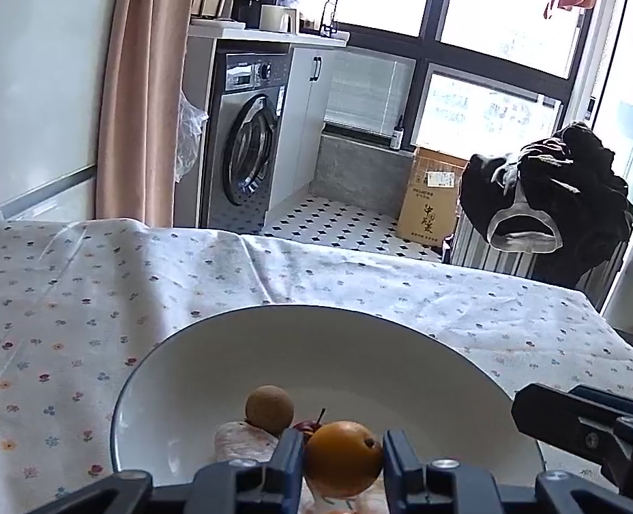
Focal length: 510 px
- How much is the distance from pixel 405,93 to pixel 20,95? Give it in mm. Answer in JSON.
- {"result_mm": 2223}
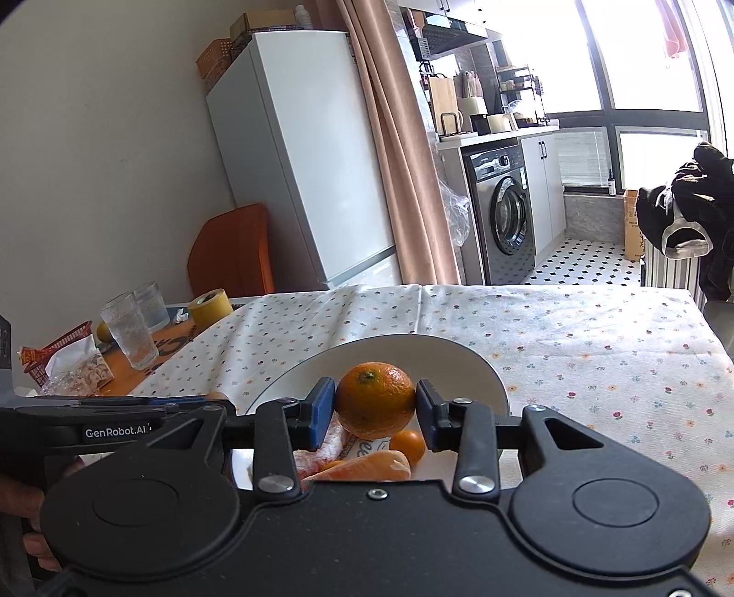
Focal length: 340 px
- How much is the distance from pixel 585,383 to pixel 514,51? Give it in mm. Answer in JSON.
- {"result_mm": 2861}
